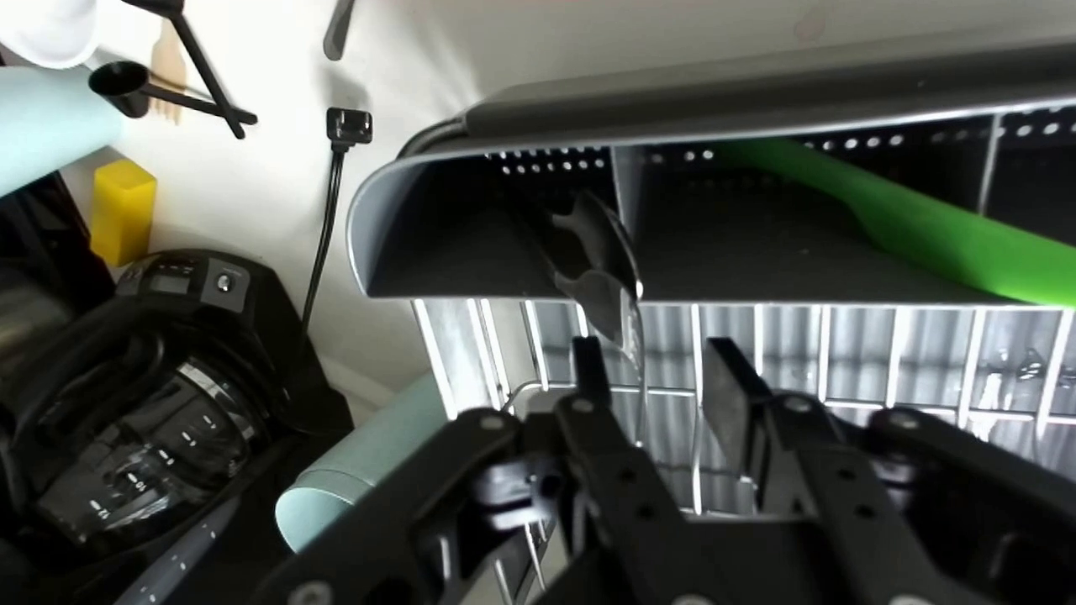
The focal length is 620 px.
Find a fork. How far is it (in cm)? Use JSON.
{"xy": [601, 303], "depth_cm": 19.7}
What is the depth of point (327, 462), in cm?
36.3
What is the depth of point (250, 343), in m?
0.46
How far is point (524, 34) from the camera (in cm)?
32.1
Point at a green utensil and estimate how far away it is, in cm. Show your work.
Pixel: (925, 222)
Edges: (890, 252), (913, 190)
Apparent size = √((913 − 890)² + (252 − 190)²) = 66 px
Real size ≈ 1.9 cm
Distance from the camera = focal length × real size ÷ apparent size = 620 × 1.9 ÷ 66 = 17.8 cm
